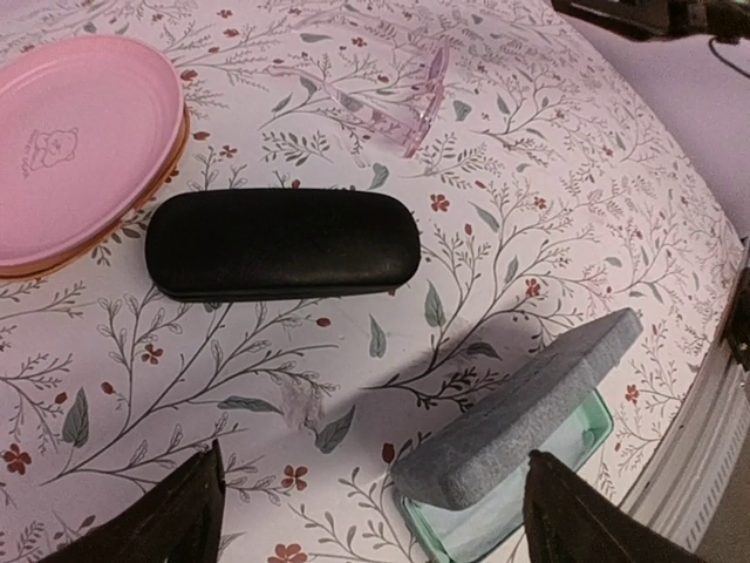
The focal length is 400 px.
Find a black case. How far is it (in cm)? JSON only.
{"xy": [225, 245], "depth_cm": 20.0}
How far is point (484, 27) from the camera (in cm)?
45.0
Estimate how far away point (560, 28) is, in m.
0.548
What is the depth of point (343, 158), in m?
0.286
